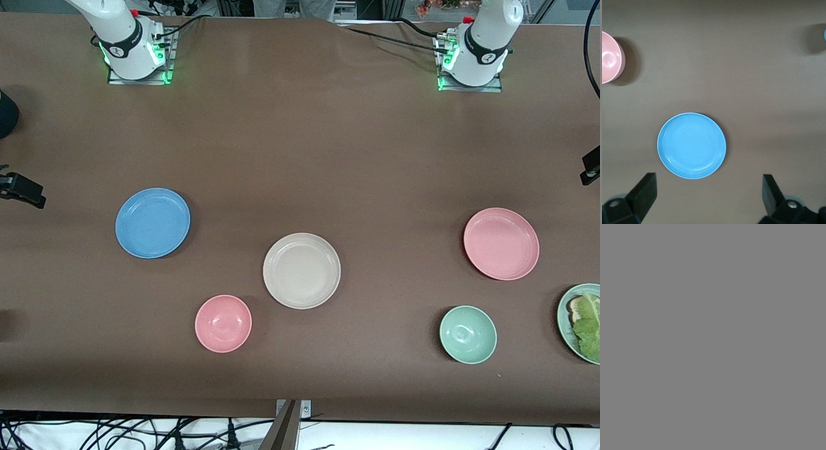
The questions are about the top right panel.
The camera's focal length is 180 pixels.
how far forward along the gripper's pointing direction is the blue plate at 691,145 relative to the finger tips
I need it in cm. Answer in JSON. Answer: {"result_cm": 36.8}
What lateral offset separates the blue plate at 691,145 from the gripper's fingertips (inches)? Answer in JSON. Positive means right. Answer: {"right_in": -3.1}
